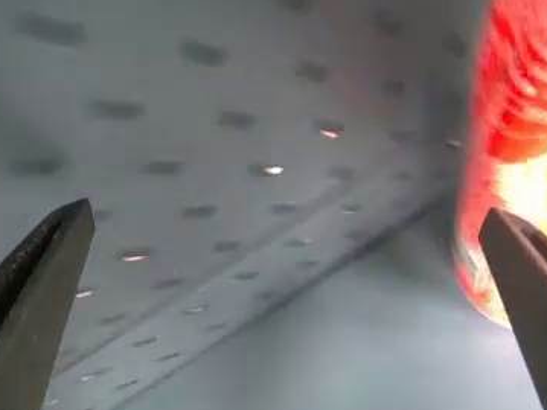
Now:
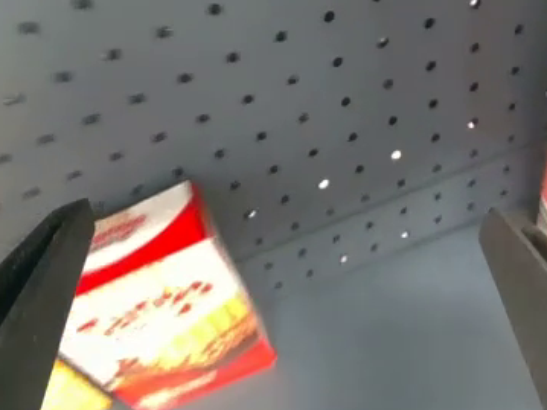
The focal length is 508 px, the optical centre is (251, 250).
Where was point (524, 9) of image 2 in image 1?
out of view
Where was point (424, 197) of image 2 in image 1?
[278, 248]
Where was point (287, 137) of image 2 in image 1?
out of view
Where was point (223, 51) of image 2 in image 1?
out of view
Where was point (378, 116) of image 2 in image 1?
[133, 169]
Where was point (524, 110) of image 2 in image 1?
[417, 87]
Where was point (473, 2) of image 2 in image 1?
out of view
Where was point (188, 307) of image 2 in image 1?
out of view
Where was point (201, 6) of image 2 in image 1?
out of view
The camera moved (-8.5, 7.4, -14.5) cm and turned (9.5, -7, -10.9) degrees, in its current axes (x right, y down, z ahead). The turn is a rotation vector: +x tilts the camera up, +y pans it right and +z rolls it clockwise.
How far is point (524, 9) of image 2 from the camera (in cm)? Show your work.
Same point in image 1: out of view, so can't triangulate
Depth by eye ~ 26.7 cm
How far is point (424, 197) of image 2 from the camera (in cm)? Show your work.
Same point in image 1: (278, 248)
Lens distortion: small
With the camera's turn undone = (278, 248) rotated by (-9.5, 7, 10.9) degrees = (333, 344)
Shift in y = 344 - 197 = 147 px
Pixels from centre = 344 - 250 = 94 px
Depth = (focal length * move down - pixels from centre * move ahead) / shift = (508 * 7.4 - 94 * (-14.5)) / 147 = (3759.2 - (-1363)) / 147 = 5122.2 / 147 = 34.8 cm
